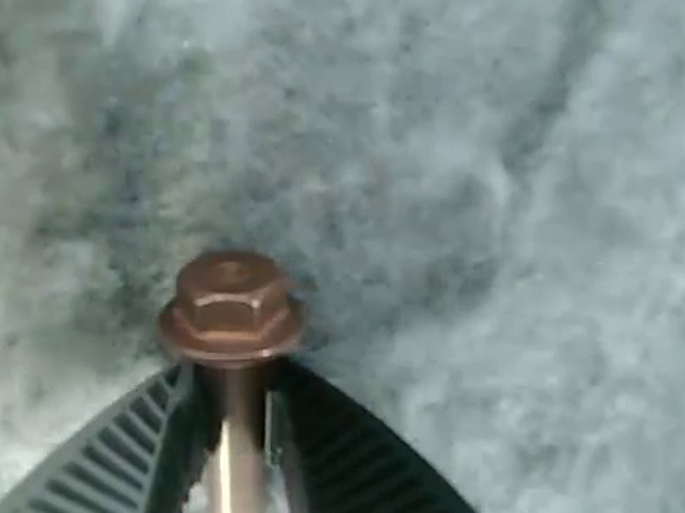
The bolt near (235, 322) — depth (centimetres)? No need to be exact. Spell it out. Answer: Ten centimetres.
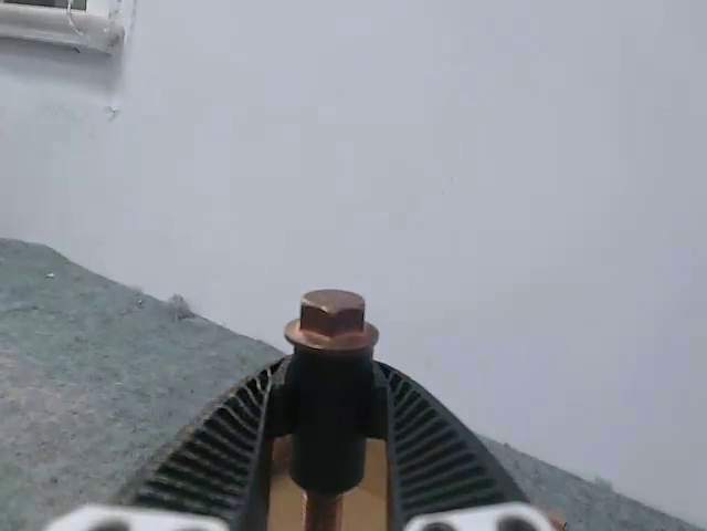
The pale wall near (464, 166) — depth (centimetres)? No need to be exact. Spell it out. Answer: Thirty-eight centimetres.
